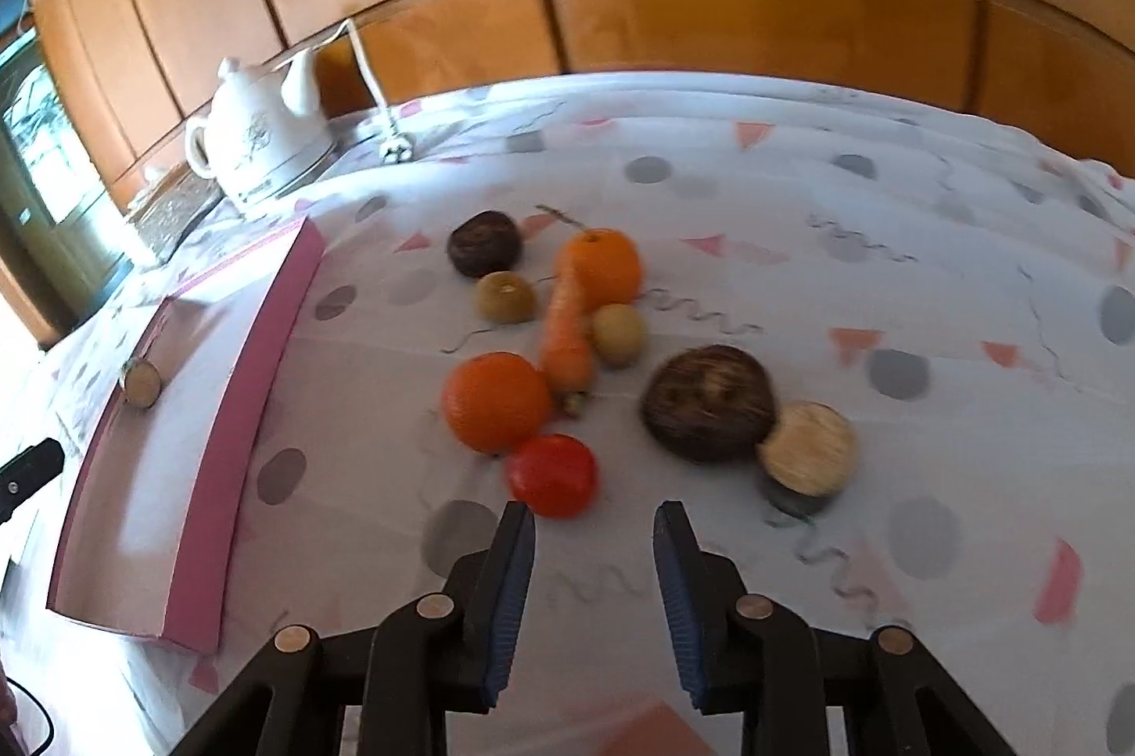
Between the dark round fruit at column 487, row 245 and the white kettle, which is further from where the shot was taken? The white kettle.
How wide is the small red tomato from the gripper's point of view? 2.9 cm.
